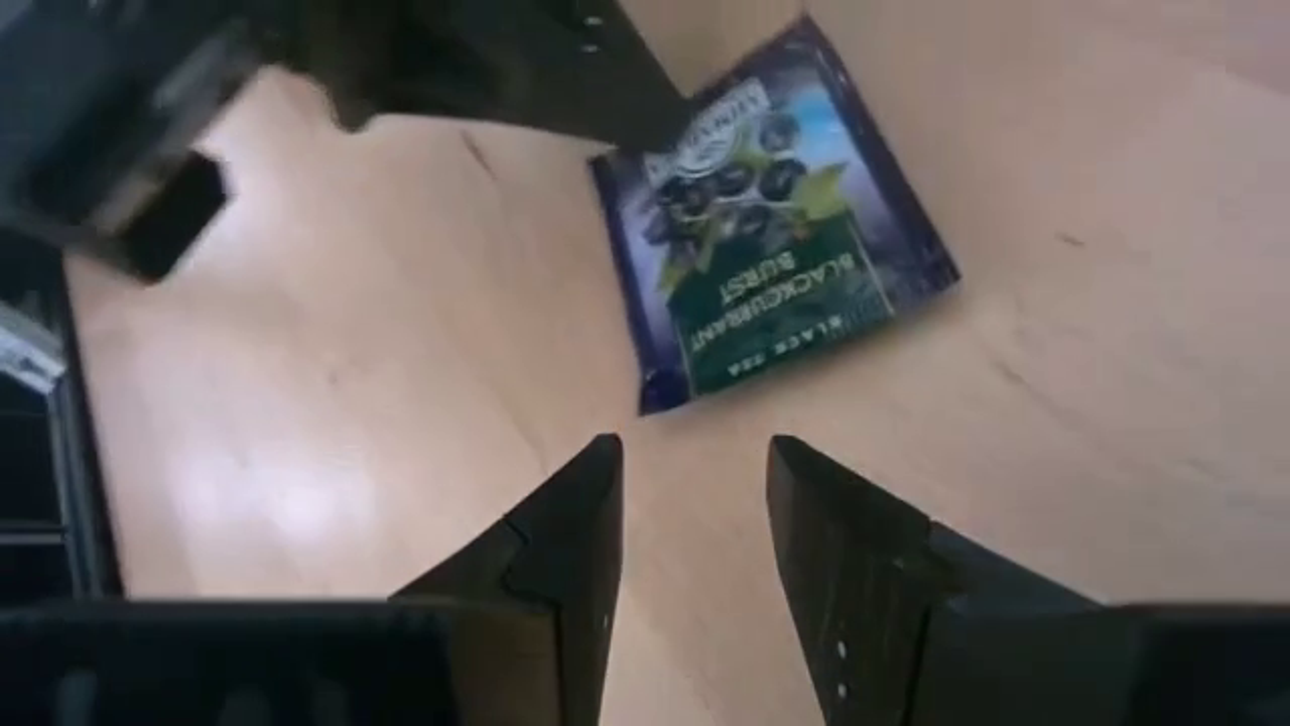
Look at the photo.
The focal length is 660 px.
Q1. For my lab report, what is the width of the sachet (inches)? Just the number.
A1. 2.5

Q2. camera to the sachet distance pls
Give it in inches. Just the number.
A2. 5.5

